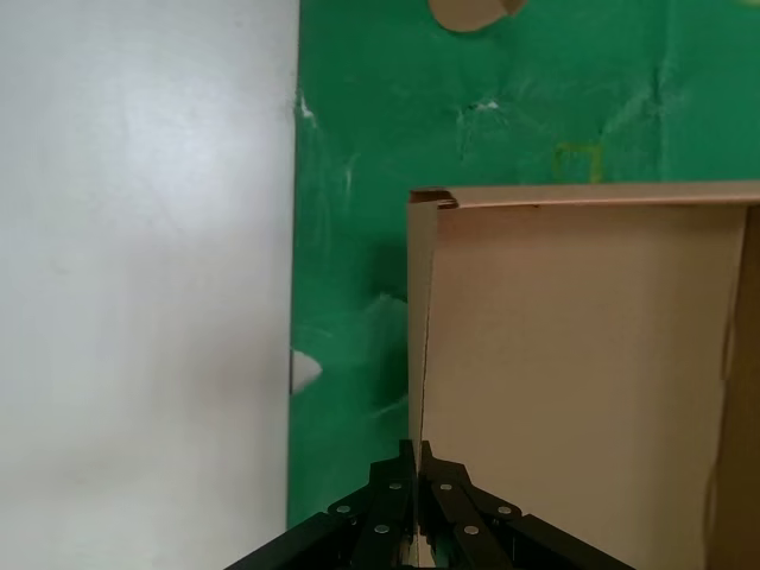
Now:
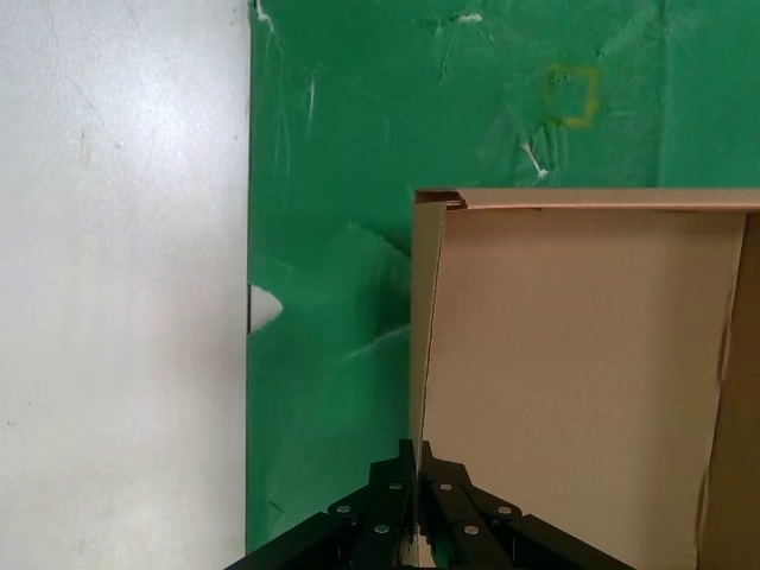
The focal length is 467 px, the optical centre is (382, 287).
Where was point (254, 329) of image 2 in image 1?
[296, 390]
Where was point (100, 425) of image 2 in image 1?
[157, 482]
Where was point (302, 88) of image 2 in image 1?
[340, 174]
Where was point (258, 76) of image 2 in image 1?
[302, 165]
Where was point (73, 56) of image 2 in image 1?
[143, 154]
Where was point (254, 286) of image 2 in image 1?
[296, 351]
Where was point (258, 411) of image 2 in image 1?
[298, 465]
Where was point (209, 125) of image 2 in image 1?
[258, 209]
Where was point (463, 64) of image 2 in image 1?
[481, 146]
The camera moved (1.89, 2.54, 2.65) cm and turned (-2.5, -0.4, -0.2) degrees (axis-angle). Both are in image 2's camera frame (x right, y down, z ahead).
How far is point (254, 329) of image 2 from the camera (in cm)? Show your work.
In image 1: (296, 390)
Lens distortion: small
Corrected for the turn = (296, 390) rotated by (2.5, 0.4, 0.2) degrees = (300, 368)
Parallax in x = 300 - 254 = 46 px
Pixels from centre = 300 - 382 = -82 px
Depth = (focal length * move right - pixels from centre * move ahead) / parallax = (467 * 1.89 - (-82) * 2.65) / 46 = (882.63 - (-217.3)) / 46 = 1099.93 / 46 = 23.9 cm
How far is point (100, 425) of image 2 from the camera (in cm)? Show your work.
In image 1: (157, 482)
Lens distortion: small
Corrected for the turn = (157, 482) rotated by (2.5, 0.4, 0.2) degrees = (164, 457)
Parallax in x = 164 - 100 = 64 px
Pixels from centre = 164 - 382 = -218 px
Depth = (focal length * move right - pixels from centre * move ahead) / parallax = (467 * 1.89 - (-218) * 2.65) / 64 = (882.63 - (-577.7)) / 64 = 1460.33 / 64 = 22.8 cm
